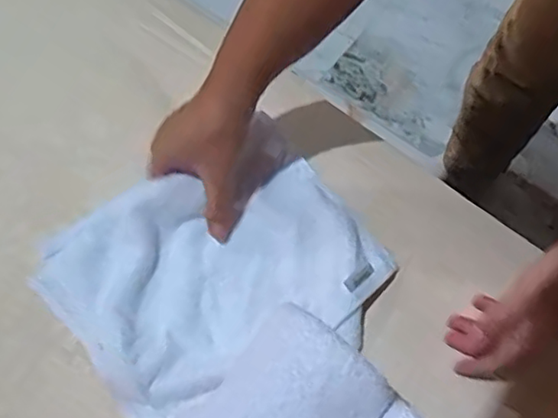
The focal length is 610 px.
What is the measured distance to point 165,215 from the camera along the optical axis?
535mm

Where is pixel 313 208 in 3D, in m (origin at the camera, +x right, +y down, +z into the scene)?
(0.033, 0.001, 0.546)

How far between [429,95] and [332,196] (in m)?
0.680

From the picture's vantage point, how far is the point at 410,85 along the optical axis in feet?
3.831

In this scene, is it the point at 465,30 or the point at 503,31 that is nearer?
the point at 503,31

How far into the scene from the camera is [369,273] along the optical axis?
509 mm

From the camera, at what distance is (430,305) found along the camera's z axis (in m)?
0.553

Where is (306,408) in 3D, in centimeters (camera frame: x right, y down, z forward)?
(2.0, 13.1, 38.8)

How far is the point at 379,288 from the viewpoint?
1.680 ft

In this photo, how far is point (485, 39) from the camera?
120.5cm

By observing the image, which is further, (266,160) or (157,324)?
(266,160)

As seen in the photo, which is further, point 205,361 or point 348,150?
point 348,150

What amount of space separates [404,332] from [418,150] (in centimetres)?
61.2

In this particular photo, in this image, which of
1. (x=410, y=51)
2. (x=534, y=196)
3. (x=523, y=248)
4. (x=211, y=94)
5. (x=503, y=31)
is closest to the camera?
(x=211, y=94)

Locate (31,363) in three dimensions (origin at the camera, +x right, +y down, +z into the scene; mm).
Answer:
(-206, 132, 521)

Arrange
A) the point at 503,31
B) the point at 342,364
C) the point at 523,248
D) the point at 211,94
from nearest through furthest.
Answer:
the point at 342,364, the point at 211,94, the point at 523,248, the point at 503,31

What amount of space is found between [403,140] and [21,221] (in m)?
0.729

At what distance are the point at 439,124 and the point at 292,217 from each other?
2.110 feet

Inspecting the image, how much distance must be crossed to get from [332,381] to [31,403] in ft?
0.887

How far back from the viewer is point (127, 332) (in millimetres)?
496

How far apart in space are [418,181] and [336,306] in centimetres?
16.2

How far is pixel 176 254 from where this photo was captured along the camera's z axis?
540 mm

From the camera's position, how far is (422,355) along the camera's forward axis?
1.748ft
